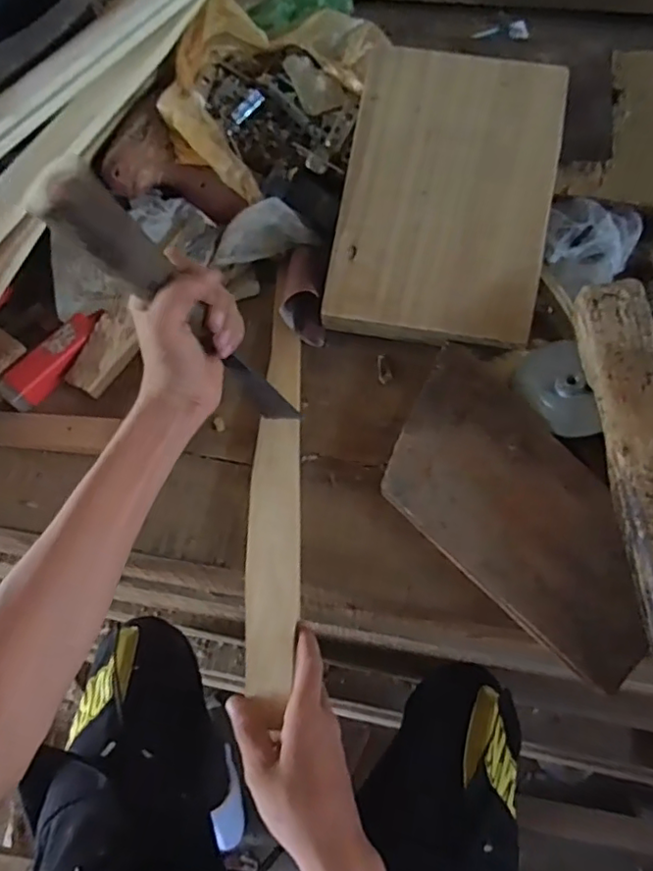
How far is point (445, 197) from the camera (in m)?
0.544
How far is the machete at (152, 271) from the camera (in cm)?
39.7
